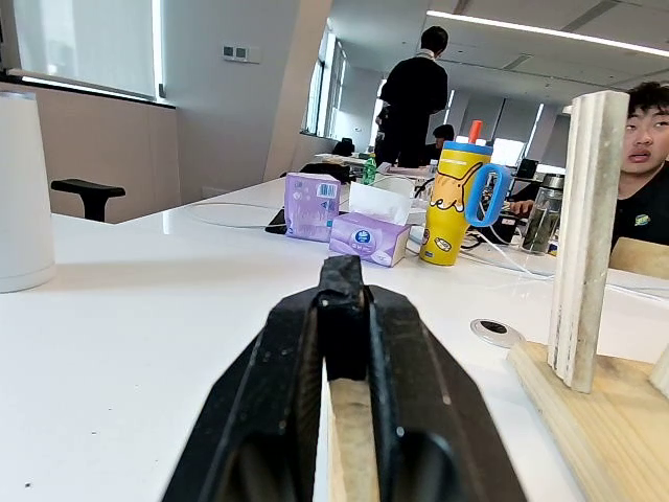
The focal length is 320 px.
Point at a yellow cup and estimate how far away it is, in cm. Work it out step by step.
Location: (463, 169)
Edges: (451, 263), (481, 147)
Span in the image = √((481 - 451)² + (263 - 147)²) = 120 px
Physical span ≈ 18.9 cm
Distance = focal length · physical span / span in the image = 320 · 18.9 / 120 = 50.4 cm
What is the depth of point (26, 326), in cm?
22.3
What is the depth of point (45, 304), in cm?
25.0
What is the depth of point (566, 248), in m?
0.231
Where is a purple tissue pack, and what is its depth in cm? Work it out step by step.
Location: (312, 194)
Edges: (285, 205), (338, 209)
Span in the image = √((338 - 285)² + (209 - 205)²) = 53 px
Physical span ≈ 9.0 cm
Distance = focal length · physical span / span in the image = 320 · 9.0 / 53 = 54.3 cm
